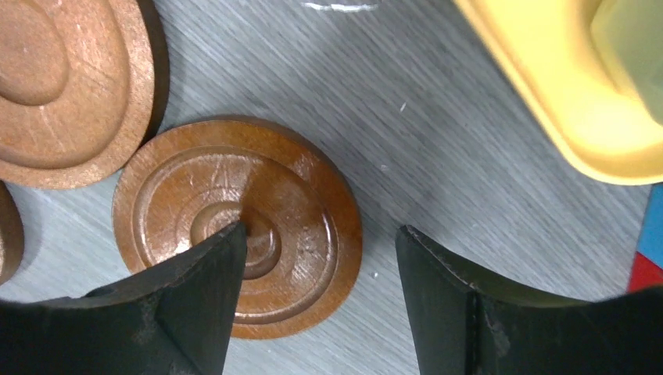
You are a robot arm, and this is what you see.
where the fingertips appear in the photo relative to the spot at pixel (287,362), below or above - Above
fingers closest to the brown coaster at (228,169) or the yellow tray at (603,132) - The brown coaster
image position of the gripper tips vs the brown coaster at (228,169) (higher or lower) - Lower
